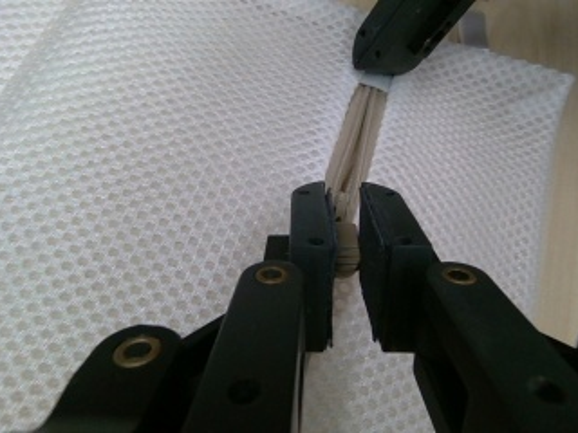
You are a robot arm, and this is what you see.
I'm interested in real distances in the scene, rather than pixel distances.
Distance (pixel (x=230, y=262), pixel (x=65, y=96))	7.9 cm
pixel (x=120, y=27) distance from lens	14.7 cm
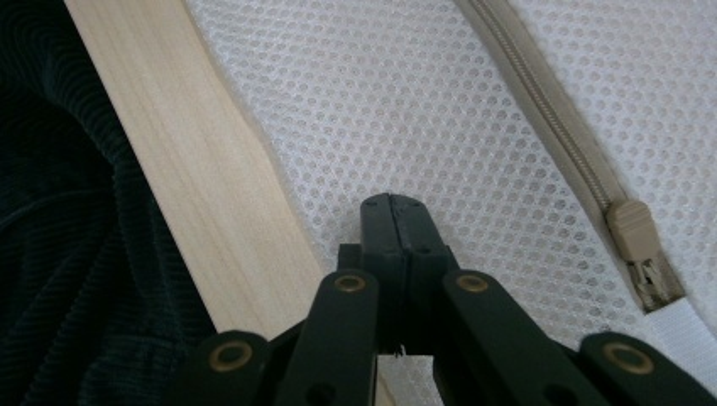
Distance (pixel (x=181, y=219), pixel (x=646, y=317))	14.1 cm
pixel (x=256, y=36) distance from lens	12.0 cm
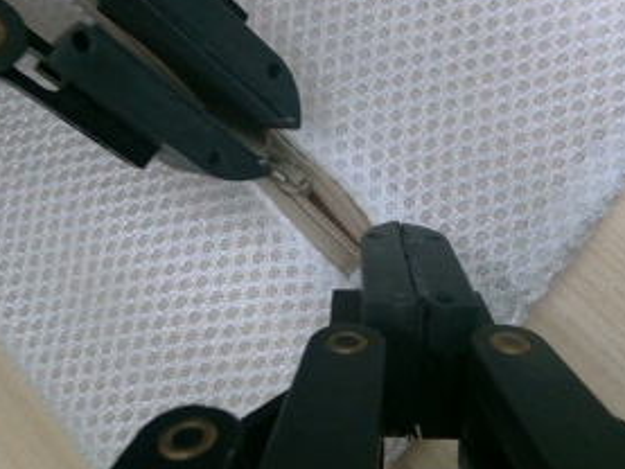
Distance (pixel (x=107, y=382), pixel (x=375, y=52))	10.1 cm
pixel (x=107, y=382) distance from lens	12.1 cm
